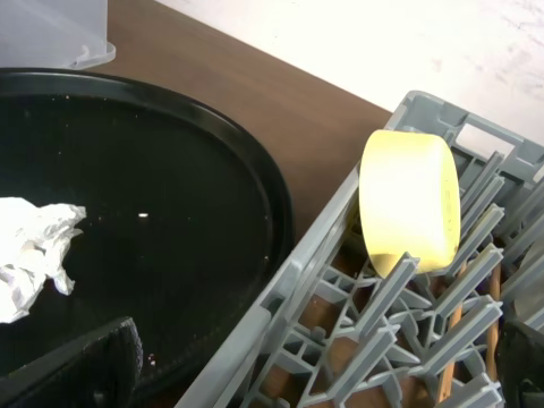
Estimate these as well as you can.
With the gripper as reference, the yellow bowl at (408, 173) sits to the right.
